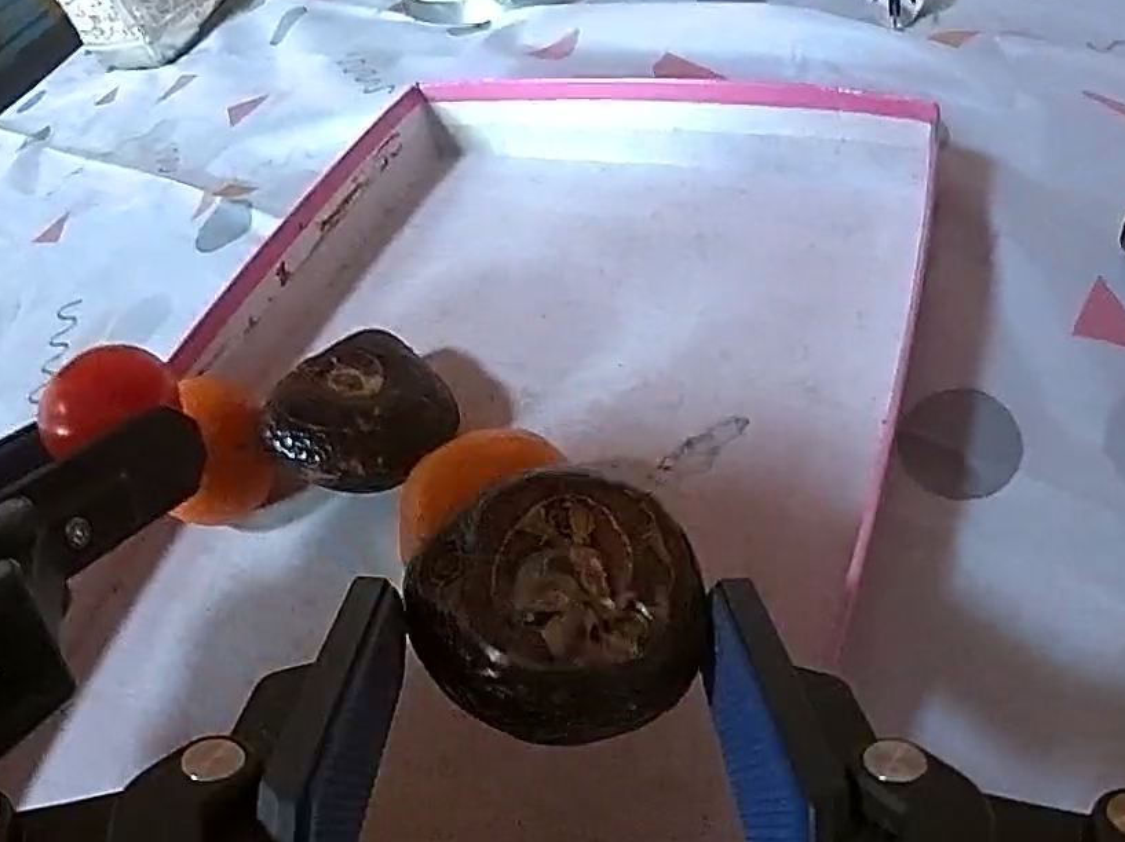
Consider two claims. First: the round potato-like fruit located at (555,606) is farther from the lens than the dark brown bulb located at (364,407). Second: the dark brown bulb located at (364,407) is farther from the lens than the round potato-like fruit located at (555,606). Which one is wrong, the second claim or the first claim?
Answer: The first claim
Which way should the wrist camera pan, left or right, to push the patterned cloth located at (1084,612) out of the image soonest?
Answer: Left
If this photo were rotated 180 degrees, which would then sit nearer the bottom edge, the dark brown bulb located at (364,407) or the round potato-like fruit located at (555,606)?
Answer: The dark brown bulb
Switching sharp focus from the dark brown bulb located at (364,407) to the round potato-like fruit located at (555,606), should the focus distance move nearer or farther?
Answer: Nearer
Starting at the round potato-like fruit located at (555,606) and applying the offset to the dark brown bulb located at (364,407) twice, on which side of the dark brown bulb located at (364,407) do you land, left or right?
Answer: Left
